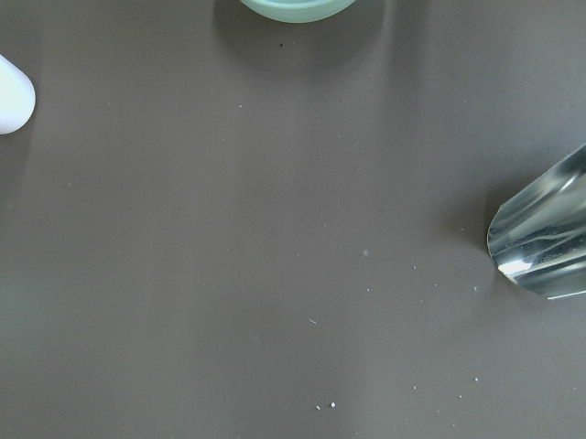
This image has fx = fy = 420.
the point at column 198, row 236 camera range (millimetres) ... 328
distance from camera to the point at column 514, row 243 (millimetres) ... 289
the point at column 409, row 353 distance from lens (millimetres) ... 302
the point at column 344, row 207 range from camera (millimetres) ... 317
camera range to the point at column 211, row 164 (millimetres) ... 332
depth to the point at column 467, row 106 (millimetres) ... 313
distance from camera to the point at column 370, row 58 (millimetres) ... 324
